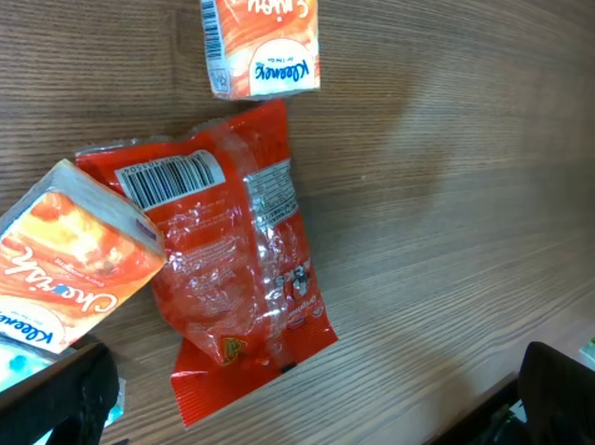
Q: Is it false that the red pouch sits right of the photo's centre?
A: Yes
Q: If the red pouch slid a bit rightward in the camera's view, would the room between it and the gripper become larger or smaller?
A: Smaller
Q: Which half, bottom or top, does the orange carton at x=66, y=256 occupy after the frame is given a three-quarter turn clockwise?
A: Bottom
